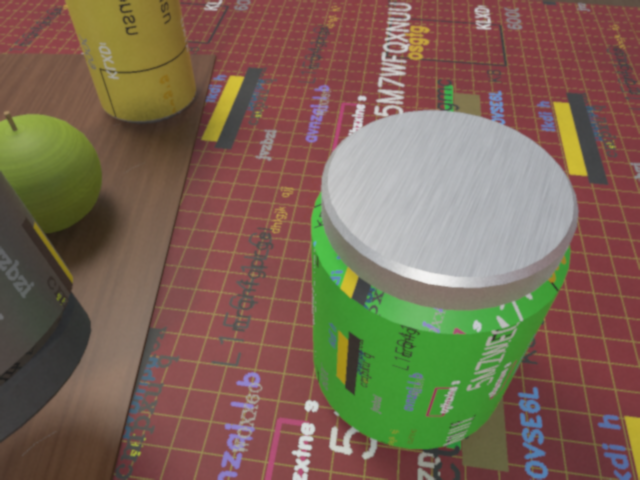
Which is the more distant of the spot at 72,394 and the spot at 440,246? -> Farther: the spot at 72,394
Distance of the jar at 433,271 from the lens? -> It's about 153 mm away.
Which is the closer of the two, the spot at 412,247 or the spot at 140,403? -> The spot at 412,247, by the look of it.
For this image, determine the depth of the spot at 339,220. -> About 166 mm from the camera.
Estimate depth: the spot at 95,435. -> About 235 mm.
